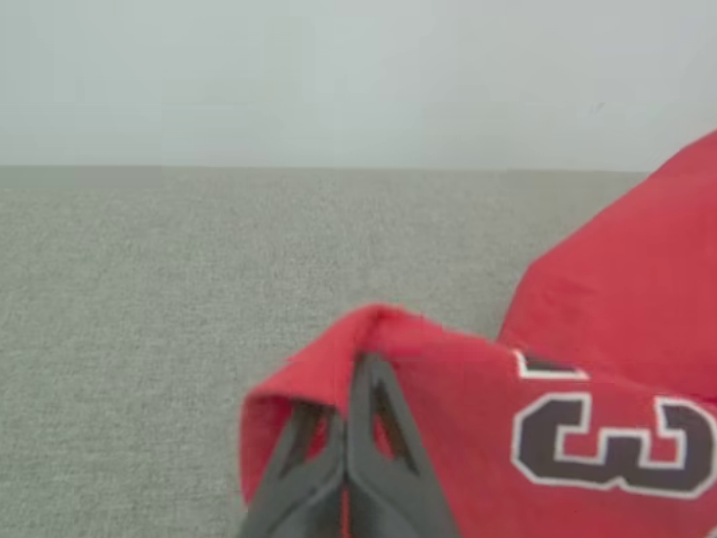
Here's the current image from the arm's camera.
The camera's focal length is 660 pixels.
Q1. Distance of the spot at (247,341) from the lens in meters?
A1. Roughly 0.251 meters.

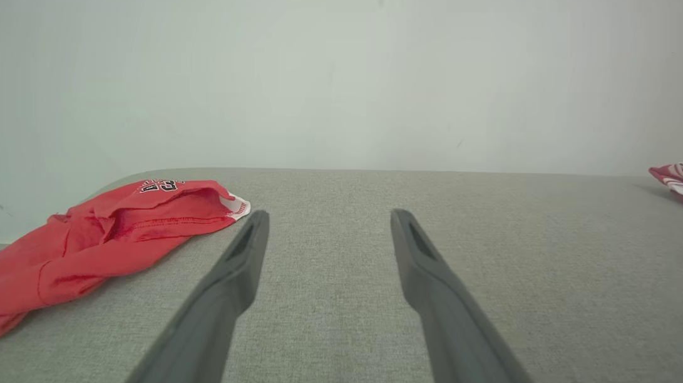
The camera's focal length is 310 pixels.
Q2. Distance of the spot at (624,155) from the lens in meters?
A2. Roughly 0.665 meters.

